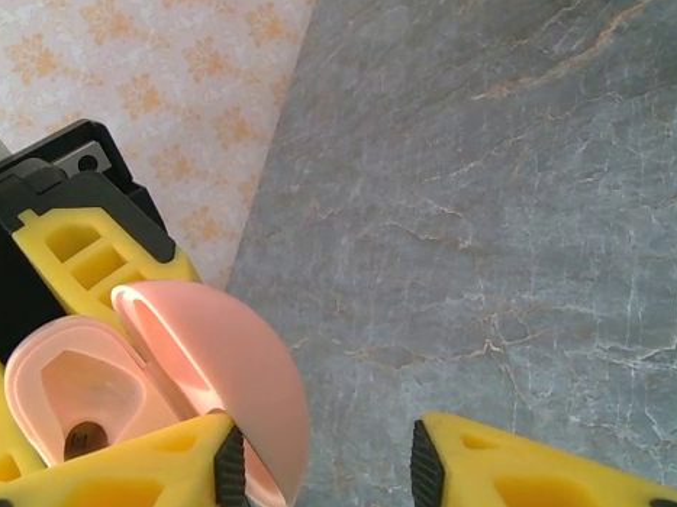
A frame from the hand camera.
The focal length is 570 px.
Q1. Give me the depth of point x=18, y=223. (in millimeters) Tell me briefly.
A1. Roughly 130 mm.

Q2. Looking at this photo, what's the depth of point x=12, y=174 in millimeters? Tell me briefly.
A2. About 142 mm from the camera.

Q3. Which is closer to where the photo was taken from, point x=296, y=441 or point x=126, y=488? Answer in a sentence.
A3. Point x=126, y=488 is closer to the camera.

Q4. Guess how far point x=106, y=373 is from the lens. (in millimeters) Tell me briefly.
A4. Looks like 98 mm.

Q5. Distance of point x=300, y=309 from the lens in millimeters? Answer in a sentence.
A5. It's about 533 mm away.

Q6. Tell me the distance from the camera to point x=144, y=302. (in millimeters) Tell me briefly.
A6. 90 mm or so.

